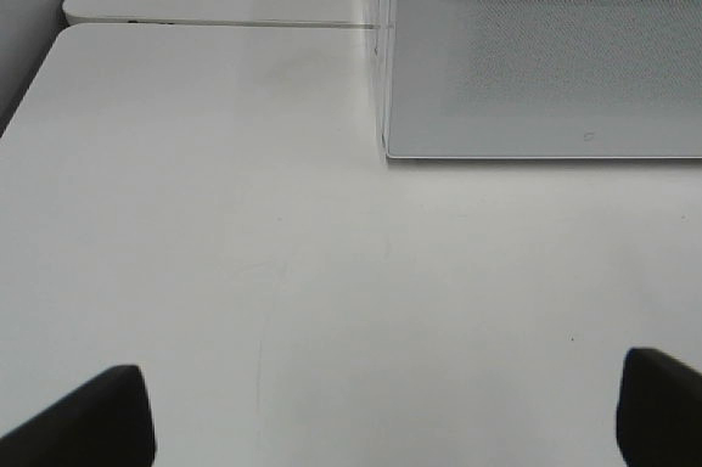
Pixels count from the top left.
find the forward offset of the microwave @ <479, 78> from the fingertips along the gripper's pointing direction
(Unit: inches)
15.5 inches
How far should you strafe to line up with the microwave @ <479, 78>? (Unit: inches)
Right by 3.1 inches
